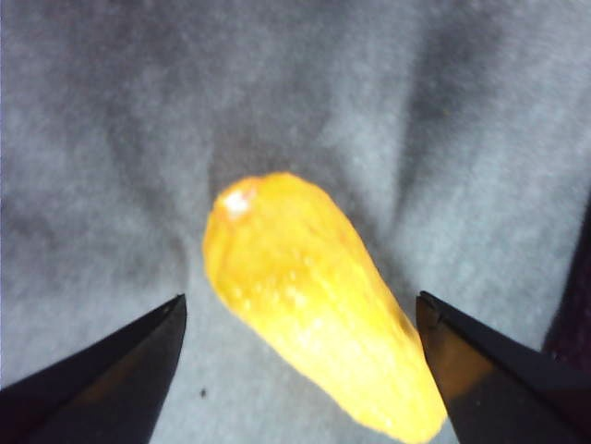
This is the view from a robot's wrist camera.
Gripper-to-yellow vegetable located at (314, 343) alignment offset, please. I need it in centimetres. Right by 0.3 centimetres; down by 0.2 centimetres.
